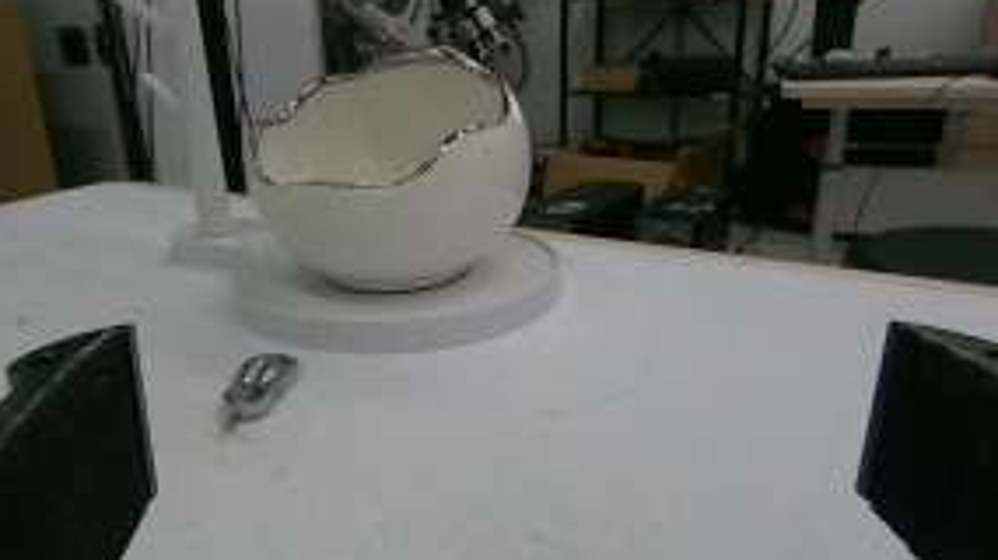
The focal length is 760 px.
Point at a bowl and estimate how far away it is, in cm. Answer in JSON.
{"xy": [393, 152], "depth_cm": 41.1}
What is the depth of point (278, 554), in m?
0.21
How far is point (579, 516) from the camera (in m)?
0.22
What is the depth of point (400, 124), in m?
0.40
